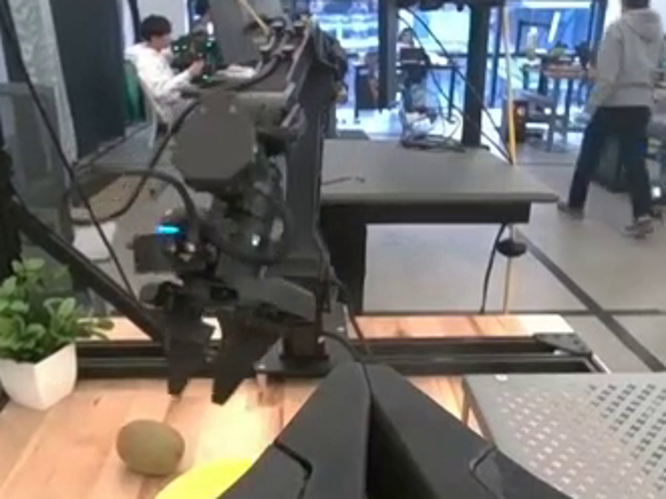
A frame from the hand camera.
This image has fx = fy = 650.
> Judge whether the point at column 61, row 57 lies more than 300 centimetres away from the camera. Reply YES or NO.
YES
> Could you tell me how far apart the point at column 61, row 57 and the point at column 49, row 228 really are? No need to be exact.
569 centimetres
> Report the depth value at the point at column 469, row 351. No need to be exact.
90 centimetres
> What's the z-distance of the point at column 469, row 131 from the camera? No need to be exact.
164 centimetres
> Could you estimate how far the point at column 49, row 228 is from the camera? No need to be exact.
78 centimetres
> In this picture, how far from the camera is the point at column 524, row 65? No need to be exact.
569 centimetres
